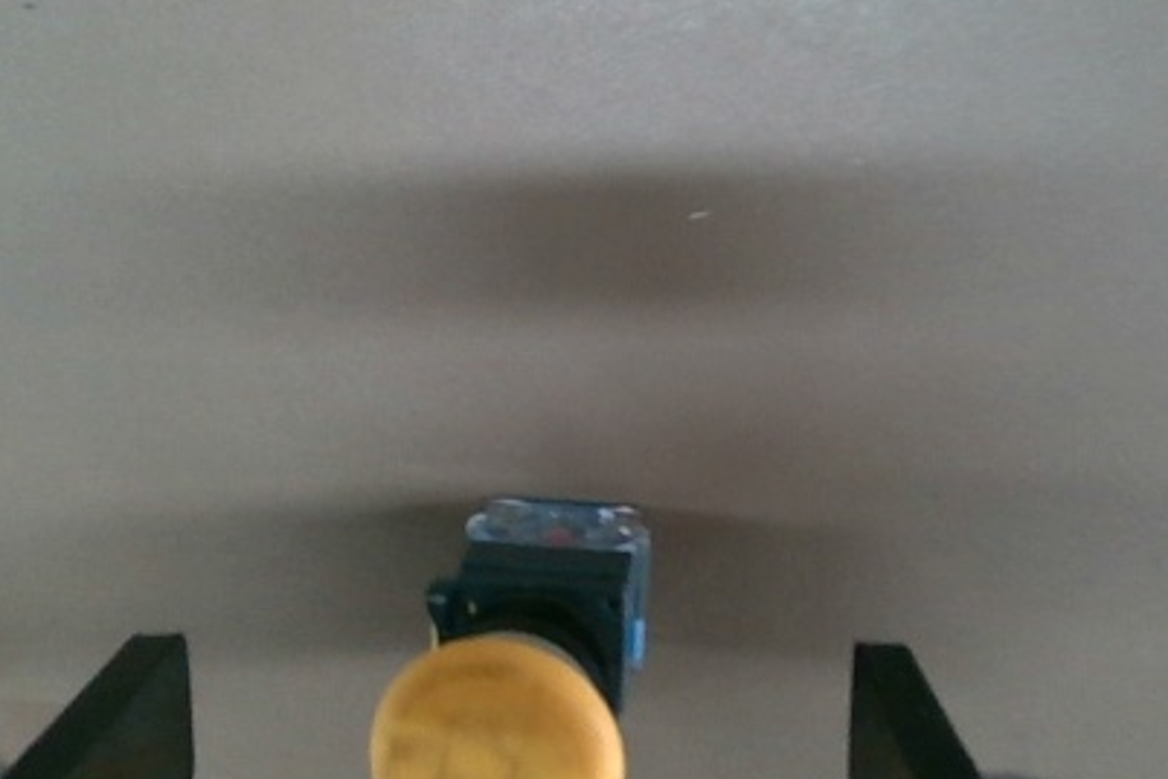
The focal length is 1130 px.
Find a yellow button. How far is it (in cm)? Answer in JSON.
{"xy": [498, 745], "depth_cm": 16.5}
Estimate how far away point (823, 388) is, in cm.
23.3
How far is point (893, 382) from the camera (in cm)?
23.2
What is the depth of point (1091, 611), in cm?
23.6
